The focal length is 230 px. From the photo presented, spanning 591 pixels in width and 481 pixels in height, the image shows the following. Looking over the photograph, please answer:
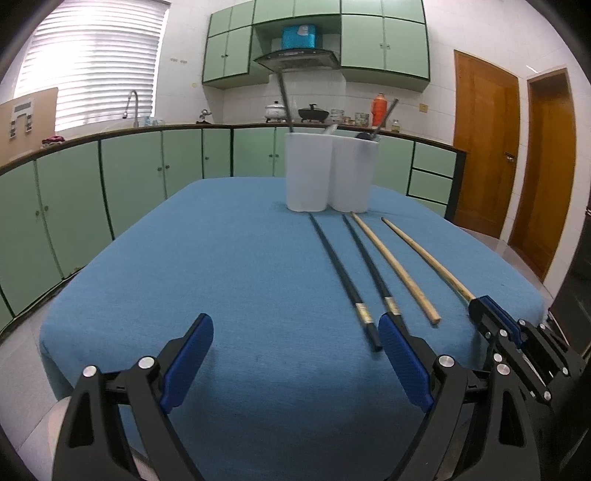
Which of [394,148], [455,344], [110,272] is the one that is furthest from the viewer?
[394,148]

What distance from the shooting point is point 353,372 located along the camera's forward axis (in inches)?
4.31

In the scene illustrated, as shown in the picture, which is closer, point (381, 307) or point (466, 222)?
point (381, 307)

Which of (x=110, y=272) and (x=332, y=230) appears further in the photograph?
(x=332, y=230)

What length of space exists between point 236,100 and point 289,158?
8.960 feet

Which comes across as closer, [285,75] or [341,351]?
[341,351]

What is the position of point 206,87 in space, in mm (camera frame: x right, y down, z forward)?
(-1045, -1823, 2085)

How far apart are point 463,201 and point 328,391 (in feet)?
8.690

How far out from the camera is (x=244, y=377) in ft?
0.340

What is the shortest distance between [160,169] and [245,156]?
0.934m

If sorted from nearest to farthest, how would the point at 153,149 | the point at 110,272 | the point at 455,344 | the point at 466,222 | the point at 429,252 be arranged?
the point at 455,344 → the point at 110,272 → the point at 429,252 → the point at 153,149 → the point at 466,222

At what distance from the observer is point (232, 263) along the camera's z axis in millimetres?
206

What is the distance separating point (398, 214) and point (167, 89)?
240.5cm

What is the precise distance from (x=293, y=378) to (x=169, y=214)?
0.326 meters

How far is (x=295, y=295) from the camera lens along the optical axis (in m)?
0.171

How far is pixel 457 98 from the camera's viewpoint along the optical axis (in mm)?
1545

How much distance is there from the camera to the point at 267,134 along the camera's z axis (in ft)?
6.298

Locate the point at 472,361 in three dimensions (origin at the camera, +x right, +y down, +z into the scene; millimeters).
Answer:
(124, 82, 105)

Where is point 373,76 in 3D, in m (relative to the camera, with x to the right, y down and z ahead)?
(0.715, -1.524, 1.599)

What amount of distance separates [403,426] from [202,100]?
2893mm

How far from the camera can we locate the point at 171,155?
1.390 meters

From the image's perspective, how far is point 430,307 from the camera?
0.497ft

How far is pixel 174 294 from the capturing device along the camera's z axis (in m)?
0.158
